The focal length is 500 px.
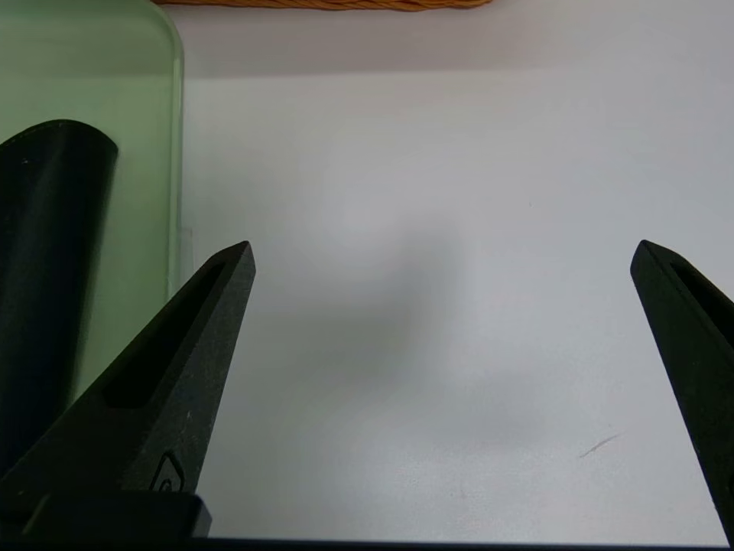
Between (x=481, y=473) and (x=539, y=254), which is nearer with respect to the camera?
(x=481, y=473)

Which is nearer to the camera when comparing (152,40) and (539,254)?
(539,254)

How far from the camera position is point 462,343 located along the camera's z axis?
24.4 centimetres

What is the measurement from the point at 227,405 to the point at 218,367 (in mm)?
150

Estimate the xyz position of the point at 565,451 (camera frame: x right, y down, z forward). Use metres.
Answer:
(0.096, 0.085, 0.232)

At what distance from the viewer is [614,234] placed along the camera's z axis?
258mm

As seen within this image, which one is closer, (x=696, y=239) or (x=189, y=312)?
(x=189, y=312)

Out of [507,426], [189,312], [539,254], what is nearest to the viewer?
[189,312]

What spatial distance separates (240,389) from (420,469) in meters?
0.093

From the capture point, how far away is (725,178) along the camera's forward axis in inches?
10.48

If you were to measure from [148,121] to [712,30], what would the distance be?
335 millimetres

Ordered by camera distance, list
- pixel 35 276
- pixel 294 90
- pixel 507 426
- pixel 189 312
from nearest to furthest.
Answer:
pixel 189 312, pixel 35 276, pixel 507 426, pixel 294 90

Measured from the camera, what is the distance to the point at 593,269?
253 millimetres

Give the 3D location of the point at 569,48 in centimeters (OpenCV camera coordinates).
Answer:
(12.0, -13.4, 28.5)

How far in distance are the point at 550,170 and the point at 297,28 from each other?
0.164m

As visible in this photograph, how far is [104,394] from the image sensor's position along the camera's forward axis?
77mm

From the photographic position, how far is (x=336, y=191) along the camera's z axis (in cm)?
26.3

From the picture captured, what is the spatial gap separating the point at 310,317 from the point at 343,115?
112 millimetres

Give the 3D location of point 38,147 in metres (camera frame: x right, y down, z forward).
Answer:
(-0.141, -0.055, 0.222)

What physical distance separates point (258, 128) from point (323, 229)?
6.8 centimetres

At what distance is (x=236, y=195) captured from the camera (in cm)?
26.2

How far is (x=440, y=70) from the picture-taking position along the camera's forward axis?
0.280 meters

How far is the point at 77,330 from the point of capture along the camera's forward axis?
22.7 centimetres
